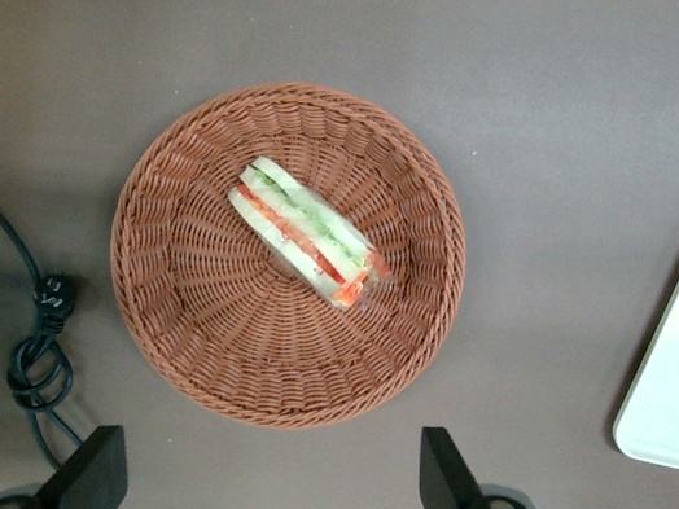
(1) Depth to the surface at (623, 293), please.
Solution: 493mm, roughly.
(2) Check: the surface at (652, 0) nearer than 700mm to camera? Return a boolean.
Solution: True
(3) how far away is the surface at (130, 349) from the camera in this shot
Solution: 478mm from the camera.
(4) Of the two, the surface at (380, 360) and the surface at (96, 470), which is closest to the camera?
Solution: the surface at (96, 470)
(5) What depth would a depth sensor at the camera report for the surface at (182, 346)?
Solution: That's 448mm.
(6) Camera distance of the surface at (277, 406)?
Solution: 451mm or so.
(7) Now find how far the surface at (277, 406) is from the surface at (130, 349).
Solution: It's about 158mm.
